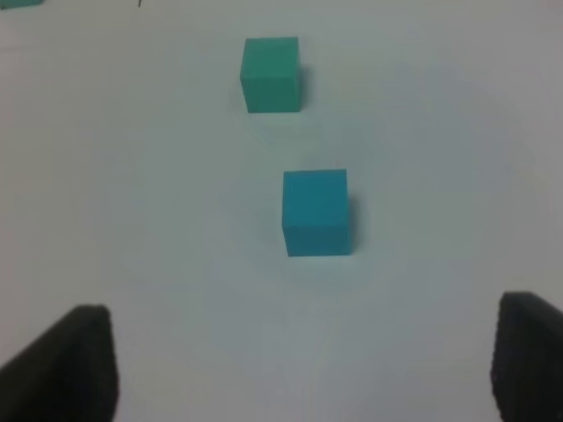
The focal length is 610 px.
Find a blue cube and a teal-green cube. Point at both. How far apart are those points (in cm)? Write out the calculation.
Blue cube: pixel (315, 196), depth ≈ 35.6 cm
Teal-green cube: pixel (270, 77), depth ≈ 42.3 cm
Difference in the image plane ≈ 8.5 cm
Depth difference = 42.3 - 35.6 = 6.7 cm
Distance = √(difference in the image plane² + depth difference²) = √(8.5² + 6.7²) = 10.8 cm
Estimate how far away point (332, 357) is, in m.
0.338
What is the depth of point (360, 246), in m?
0.380
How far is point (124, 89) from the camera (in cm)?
48.1
